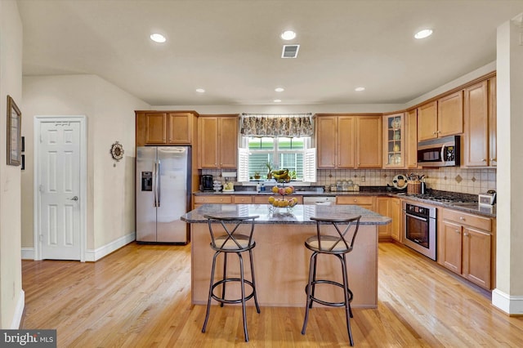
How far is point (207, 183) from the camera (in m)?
5.340
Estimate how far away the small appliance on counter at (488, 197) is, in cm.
312.7
